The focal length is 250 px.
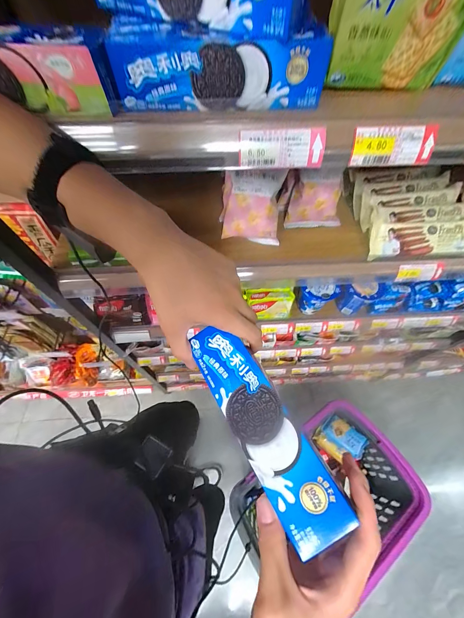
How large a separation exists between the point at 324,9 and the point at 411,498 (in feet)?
3.997

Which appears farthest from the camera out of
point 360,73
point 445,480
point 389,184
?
point 445,480

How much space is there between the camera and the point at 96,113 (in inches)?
10.08

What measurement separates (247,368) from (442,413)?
1.773 meters

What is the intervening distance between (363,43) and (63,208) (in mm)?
332

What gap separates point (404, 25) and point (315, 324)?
0.569 metres

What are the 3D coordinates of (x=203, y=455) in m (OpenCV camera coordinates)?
(-0.147, 0.757, 1.294)

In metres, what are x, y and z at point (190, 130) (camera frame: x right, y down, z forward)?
(-0.044, -0.188, 0.265)

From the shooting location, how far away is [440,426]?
1.427 metres

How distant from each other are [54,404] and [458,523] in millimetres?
2159

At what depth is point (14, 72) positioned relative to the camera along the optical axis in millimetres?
246

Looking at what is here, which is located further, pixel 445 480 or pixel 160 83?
pixel 445 480

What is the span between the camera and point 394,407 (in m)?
1.372

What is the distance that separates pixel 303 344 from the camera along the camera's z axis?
89.2 cm

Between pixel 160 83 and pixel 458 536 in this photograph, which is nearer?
pixel 160 83

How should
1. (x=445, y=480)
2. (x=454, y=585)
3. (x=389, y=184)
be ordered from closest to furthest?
(x=389, y=184) → (x=454, y=585) → (x=445, y=480)

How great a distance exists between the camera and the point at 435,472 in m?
1.346

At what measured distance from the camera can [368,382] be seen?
1.426 meters

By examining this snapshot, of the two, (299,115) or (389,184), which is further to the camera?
(389,184)

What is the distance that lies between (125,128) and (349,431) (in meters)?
1.131

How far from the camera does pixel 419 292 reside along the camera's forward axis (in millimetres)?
674

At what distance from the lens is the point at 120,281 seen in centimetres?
48.9

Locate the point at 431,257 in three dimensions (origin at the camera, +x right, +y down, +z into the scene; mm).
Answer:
(388, -99, 487)
